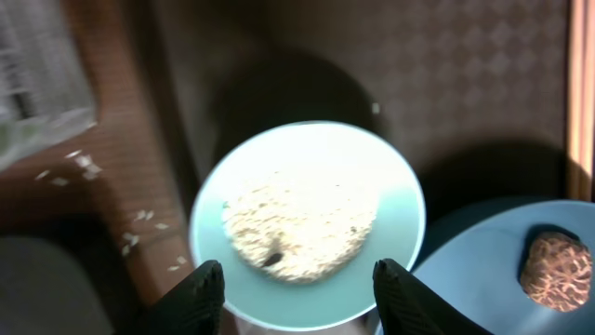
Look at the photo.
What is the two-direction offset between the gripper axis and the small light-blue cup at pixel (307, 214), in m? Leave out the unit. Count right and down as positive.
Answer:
(0.005, 0.035)
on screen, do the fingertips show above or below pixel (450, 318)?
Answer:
above
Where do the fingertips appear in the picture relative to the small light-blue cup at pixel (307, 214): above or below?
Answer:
below
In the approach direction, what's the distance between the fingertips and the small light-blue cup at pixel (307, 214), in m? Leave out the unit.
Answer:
0.083
